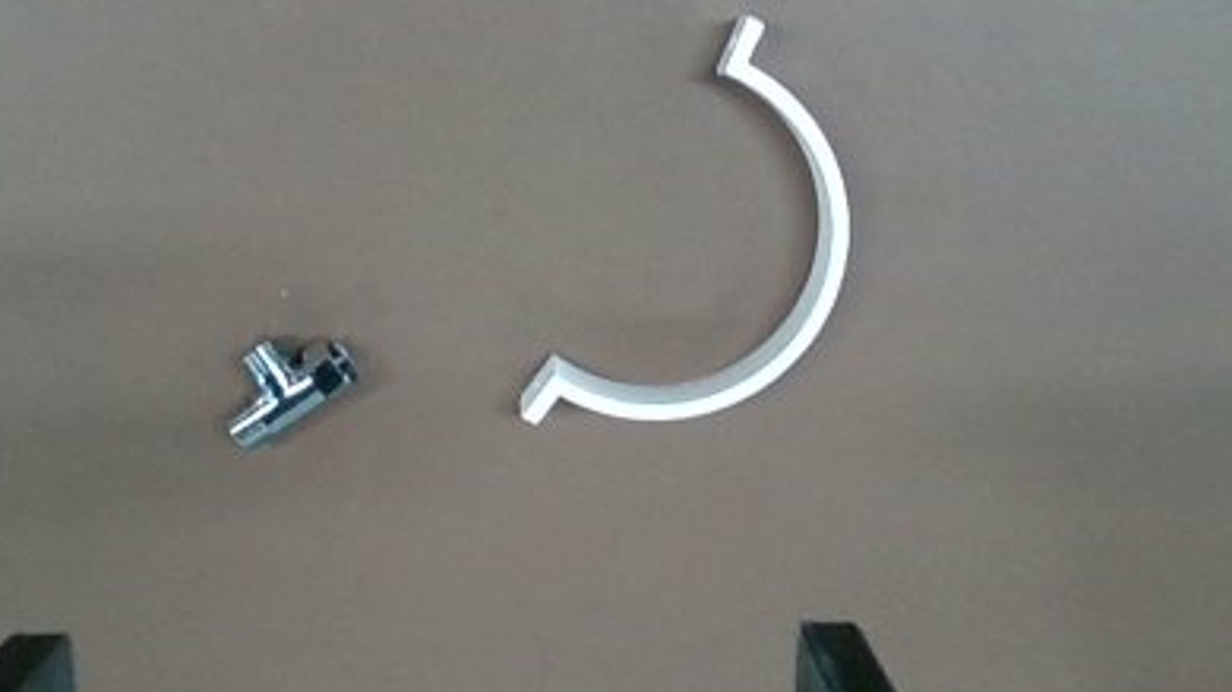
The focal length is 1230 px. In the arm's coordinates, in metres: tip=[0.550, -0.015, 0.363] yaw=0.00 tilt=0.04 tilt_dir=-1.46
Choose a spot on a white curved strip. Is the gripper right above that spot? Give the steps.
White curved strip: pixel (560, 383)
Going straight down, the gripper lands at: (491, 227)
Offset right in the image ≈ 0.029 m
Offset up in the image ≈ -0.065 m
Image right, in the arm's axes = (cos(yaw), sin(yaw)) = (cos(0.00), sin(0.00)) = (1.000, 0.000)
Image up, in the arm's axes = (-sin(yaw), cos(yaw)) = (0.000, 1.000)
Move = offset right · image right + offset up · image up = 0.029 · (1.000, 0.000) + (-0.065) · (0.000, 1.000) = (0.029, -0.065) m
Goal = tip + move = (0.550, -0.015) + (0.029, -0.065) = (0.579, -0.080) m
Distance to move = √(0.029² + (-0.065)²) = 0.071 m
Lined up (within 0.02 m)? 0.071 ≥ 0.02, so no
